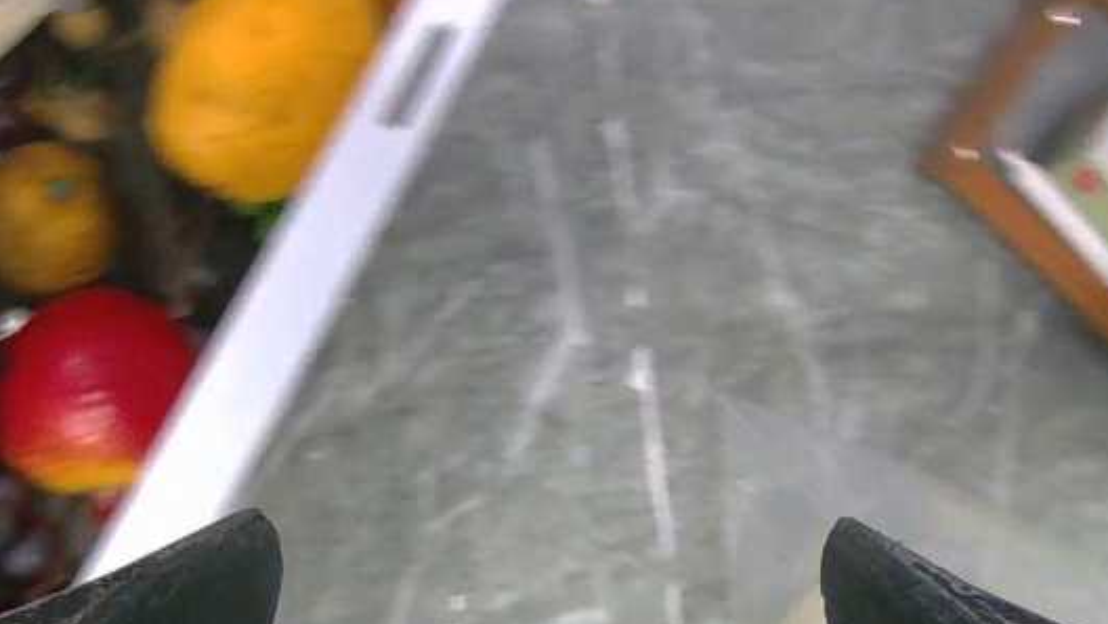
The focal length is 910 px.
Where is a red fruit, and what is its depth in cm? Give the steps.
Position in the image: (99, 358)
Edge pixels: (32, 482), (132, 297)
Apparent size = sqrt((132 - 32)^2 + (482 - 297)^2) = 210 px
True size: about 7.1 cm
Depth = focal length * true size / apparent size = 910 * 7.1 / 210 = 30.8 cm
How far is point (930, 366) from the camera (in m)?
0.481
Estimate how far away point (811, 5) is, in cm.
48.8
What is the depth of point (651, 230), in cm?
44.5
